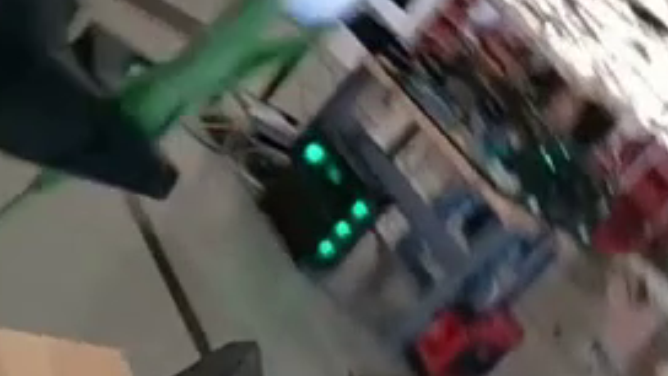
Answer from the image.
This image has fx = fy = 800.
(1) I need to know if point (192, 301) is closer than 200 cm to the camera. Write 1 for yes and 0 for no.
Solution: 0
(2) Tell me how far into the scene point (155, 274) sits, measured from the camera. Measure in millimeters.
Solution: 2776 mm
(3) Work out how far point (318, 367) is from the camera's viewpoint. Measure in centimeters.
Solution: 299.2 cm
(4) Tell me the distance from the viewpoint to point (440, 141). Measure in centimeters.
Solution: 354.3 cm
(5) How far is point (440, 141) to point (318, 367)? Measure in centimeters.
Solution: 117.1 cm
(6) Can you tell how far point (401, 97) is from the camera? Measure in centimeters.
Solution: 372.4 cm
